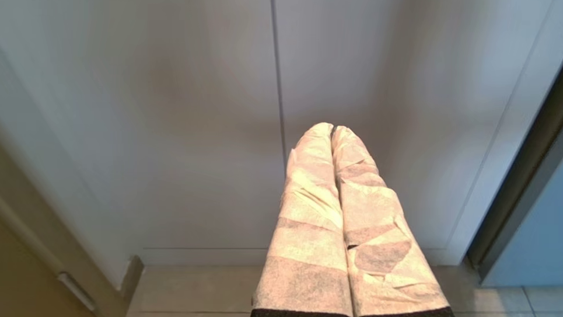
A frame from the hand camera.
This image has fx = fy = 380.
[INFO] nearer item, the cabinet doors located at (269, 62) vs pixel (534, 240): The cabinet doors located at (269, 62)
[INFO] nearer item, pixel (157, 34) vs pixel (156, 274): Pixel (157, 34)
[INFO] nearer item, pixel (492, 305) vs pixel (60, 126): Pixel (60, 126)
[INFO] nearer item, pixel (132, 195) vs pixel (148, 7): Pixel (148, 7)
